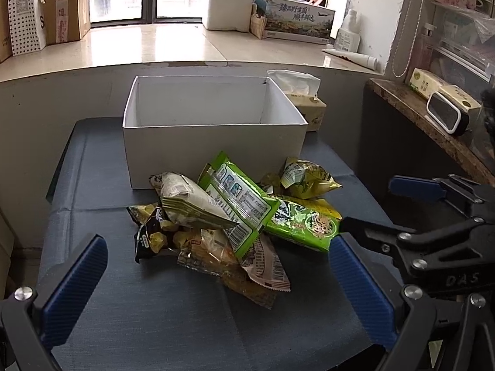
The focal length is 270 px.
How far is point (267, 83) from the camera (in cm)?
57.4
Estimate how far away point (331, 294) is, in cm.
30.8
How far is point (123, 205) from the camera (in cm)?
40.1
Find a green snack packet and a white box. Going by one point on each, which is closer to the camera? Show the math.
Green snack packet: at (233, 191), depth ≈ 33.5 cm
White box: at (187, 132), depth ≈ 38.3 cm
Comparison: 33.5 < 38.3
Closer to the camera: green snack packet
